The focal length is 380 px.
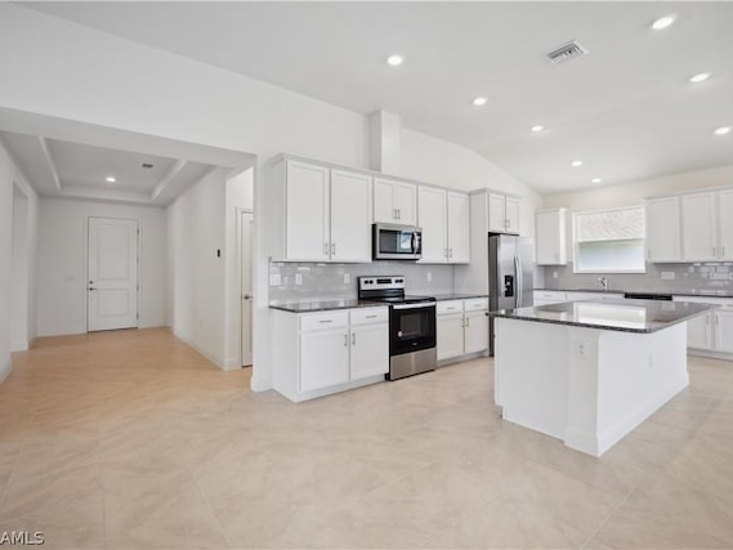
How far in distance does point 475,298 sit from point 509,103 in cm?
243

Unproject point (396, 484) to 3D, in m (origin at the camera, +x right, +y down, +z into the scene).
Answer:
(0.17, 1.19, 2.17)

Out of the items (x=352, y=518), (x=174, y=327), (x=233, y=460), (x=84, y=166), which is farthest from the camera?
(x=174, y=327)

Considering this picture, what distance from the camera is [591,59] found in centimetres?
352

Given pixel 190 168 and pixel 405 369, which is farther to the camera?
pixel 190 168

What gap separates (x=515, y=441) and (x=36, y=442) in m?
3.43

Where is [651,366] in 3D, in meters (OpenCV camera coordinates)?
(2.39, 0.77, 3.20)

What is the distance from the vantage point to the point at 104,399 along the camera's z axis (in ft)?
11.9

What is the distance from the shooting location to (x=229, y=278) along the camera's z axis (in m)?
4.87

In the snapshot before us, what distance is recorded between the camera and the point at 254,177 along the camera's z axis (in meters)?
3.95

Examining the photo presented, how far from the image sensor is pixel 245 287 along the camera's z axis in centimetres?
500

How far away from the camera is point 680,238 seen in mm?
5525

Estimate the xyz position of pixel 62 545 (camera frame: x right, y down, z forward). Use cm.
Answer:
(-137, 122, 170)

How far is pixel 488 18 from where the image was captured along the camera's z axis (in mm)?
2973

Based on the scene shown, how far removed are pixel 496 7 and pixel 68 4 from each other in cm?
313

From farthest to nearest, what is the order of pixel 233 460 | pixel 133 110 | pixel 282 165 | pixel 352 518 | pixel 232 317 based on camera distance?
1. pixel 232 317
2. pixel 282 165
3. pixel 133 110
4. pixel 233 460
5. pixel 352 518

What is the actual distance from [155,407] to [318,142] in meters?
3.20

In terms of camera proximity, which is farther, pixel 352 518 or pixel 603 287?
pixel 603 287

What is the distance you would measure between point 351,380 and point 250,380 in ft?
4.02

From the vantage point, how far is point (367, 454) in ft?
8.32

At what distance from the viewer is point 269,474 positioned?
90.0 inches

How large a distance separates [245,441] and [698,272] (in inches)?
258

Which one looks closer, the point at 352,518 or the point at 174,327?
the point at 352,518
